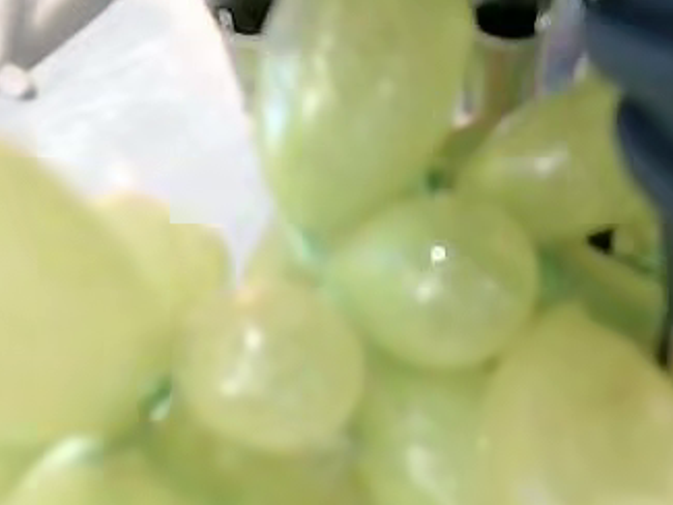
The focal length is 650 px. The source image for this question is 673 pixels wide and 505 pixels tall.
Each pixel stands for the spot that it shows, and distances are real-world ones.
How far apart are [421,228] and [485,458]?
0.108ft

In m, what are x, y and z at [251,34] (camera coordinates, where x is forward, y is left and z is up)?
(0.106, 0.013, 0.033)

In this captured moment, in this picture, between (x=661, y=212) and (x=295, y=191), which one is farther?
(x=295, y=191)

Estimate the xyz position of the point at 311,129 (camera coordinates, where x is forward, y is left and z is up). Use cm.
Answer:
(8.9, 0.3, 1.6)

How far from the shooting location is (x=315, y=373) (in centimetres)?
8.6

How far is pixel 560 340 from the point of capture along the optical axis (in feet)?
0.275

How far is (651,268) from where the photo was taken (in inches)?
3.25

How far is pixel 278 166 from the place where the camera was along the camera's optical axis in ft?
0.309

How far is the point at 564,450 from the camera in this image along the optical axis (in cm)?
7.9

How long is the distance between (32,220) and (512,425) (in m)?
0.062

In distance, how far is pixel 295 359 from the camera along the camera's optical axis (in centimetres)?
8.7

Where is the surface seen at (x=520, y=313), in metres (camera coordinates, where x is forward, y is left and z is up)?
(0.086, -0.025, -0.008)

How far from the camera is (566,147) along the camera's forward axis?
0.090 m

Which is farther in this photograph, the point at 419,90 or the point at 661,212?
the point at 419,90

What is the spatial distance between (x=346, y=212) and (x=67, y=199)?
0.035 metres

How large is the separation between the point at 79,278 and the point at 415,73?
0.155ft

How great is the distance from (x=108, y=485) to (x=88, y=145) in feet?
3.414

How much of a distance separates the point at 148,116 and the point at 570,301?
3.358ft

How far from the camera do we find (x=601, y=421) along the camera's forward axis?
0.262 ft

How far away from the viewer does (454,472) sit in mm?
86
